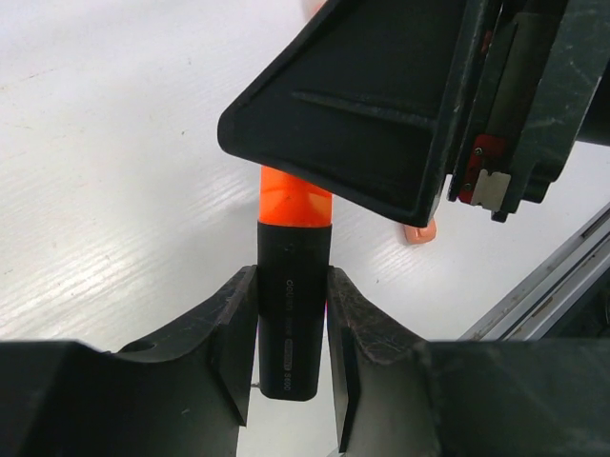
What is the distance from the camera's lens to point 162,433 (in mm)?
53

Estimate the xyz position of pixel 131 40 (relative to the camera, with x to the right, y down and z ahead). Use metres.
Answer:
(-0.120, -0.132, 0.251)

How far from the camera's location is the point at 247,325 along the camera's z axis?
0.333ft

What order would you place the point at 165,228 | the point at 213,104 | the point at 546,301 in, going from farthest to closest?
the point at 546,301
the point at 213,104
the point at 165,228

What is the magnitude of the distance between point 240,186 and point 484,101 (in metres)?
0.188

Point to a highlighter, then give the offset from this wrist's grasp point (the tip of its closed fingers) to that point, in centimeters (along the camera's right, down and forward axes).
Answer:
[292, 314], offset (0.0, 1.3, -1.5)

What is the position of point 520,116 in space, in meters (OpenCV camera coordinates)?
(0.054, -0.030, 0.093)

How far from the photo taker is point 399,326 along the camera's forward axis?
86mm

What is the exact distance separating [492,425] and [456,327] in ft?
0.966

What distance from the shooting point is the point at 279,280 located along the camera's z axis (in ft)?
0.437

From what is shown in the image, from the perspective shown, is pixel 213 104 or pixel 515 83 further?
pixel 213 104

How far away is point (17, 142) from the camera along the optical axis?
0.223 metres

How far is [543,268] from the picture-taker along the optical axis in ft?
1.124

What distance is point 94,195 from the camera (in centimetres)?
23.2

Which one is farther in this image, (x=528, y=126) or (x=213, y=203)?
(x=213, y=203)

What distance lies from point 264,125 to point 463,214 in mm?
247

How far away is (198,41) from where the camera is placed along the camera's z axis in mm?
265

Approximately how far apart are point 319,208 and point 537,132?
0.068 m
